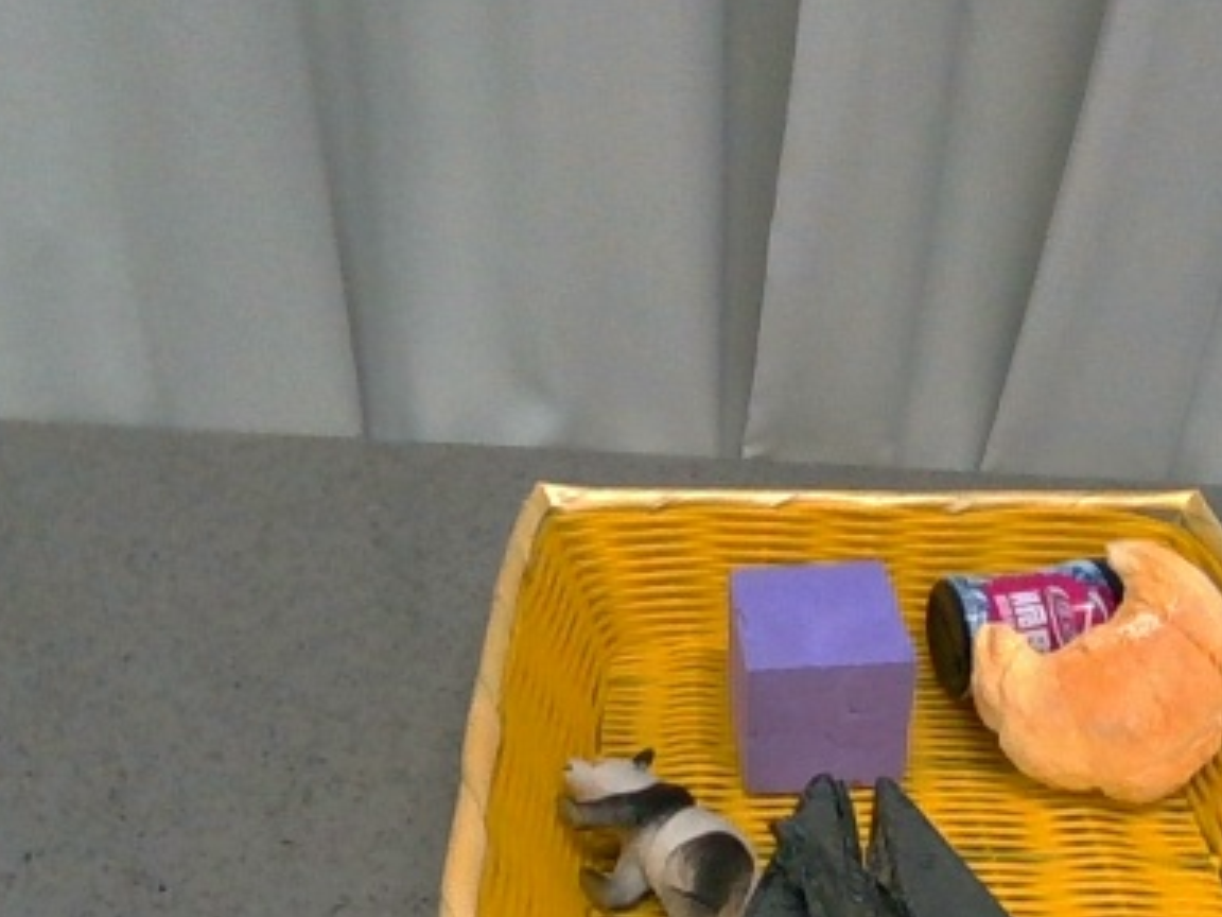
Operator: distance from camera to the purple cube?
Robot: Depth: 41.9 centimeters.
